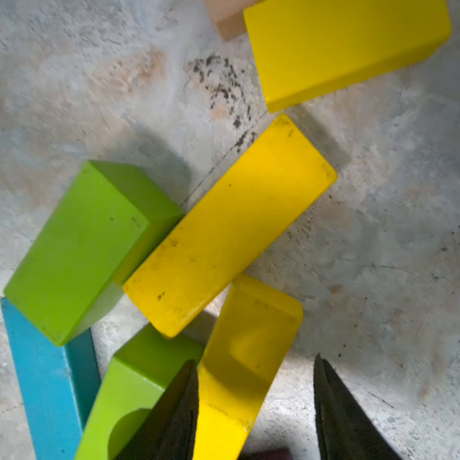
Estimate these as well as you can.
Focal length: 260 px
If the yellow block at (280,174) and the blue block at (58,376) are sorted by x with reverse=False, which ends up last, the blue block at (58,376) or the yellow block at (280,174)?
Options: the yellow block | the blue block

the yellow block

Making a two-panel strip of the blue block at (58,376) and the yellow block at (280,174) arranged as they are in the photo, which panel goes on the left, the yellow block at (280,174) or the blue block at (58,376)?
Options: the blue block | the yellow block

the blue block

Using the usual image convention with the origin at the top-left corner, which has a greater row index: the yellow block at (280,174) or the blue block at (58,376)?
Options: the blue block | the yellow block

the blue block

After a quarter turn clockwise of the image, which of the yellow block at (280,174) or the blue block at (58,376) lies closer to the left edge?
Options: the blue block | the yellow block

the blue block

